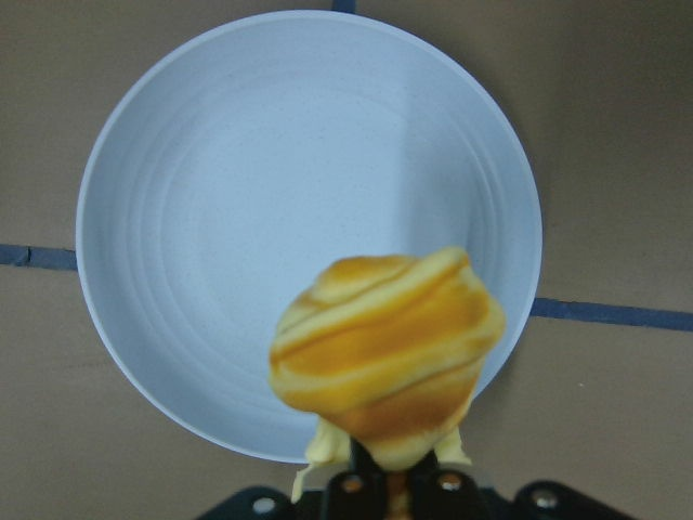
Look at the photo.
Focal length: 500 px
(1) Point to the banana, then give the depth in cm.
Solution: no banana in view
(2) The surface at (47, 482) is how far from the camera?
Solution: 26.4cm
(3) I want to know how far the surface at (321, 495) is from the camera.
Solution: 10.9cm
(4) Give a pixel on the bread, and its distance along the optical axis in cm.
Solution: (389, 359), 11.6cm
